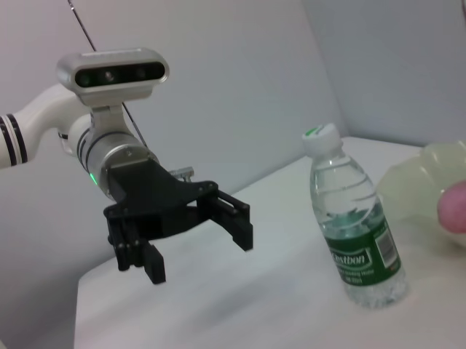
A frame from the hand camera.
Prompt: How long is the bottle at pixel 346,206? Use a full sentence.
Response: The object referred to as the bottle at pixel 346,206 is roughly 17.9 cm long.

Prompt: Jaw opening for the bottle at pixel 346,206? Use a full sentence.
Response: Side to side, the width of the bottle at pixel 346,206 is about 5.8 cm.

Prompt: I want to know how far the bottle at pixel 346,206 is from the camera. Use a full sentence.
Response: The image puts the bottle at pixel 346,206 at a depth of 38.4 cm.

